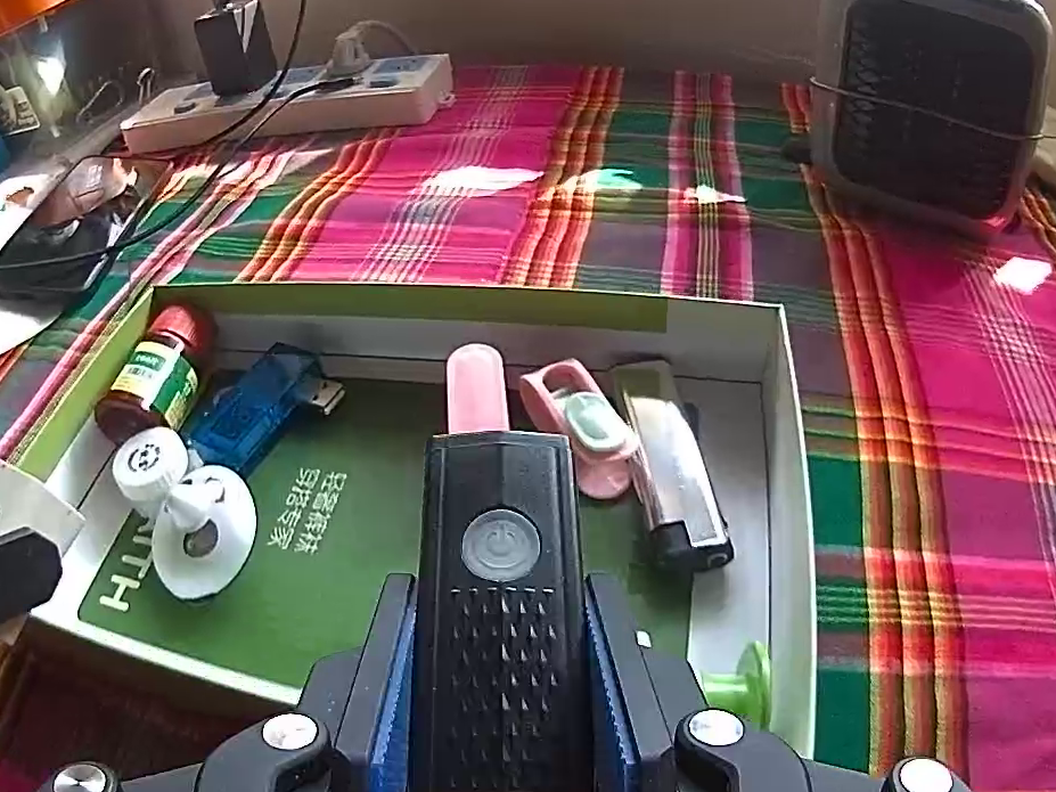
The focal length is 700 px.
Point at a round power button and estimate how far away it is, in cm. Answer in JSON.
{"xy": [499, 548], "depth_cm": 11.2}
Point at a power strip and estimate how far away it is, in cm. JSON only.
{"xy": [398, 90], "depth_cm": 40.6}
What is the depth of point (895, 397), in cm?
22.4
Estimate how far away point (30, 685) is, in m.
0.18
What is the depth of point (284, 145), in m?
0.43
